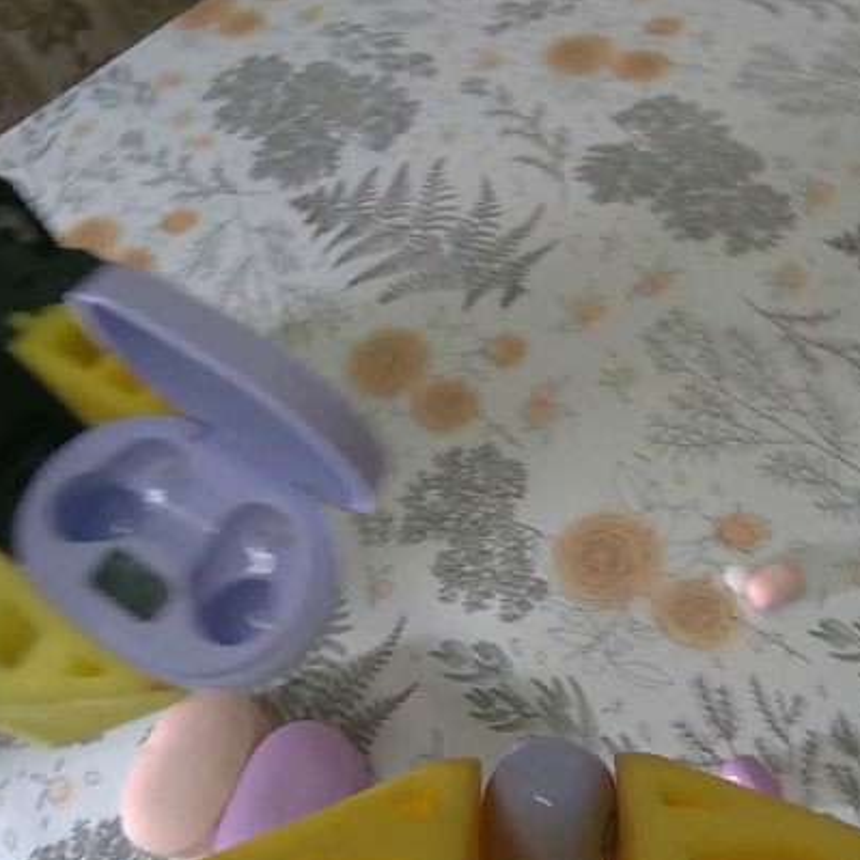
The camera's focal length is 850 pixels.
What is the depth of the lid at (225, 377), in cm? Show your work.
Real size ~ 5.7 cm
Edges: (93, 274), (374, 495)
Size in the image = sqrt((374 - 93)**2 + (495 - 274)**2) = 357 px
Distance from the camera = focal length * real size / size in the image = 850 * 5.7 / 357 = 13.6 cm
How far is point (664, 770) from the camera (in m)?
0.086
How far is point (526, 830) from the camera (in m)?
0.083
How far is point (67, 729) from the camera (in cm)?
15.3
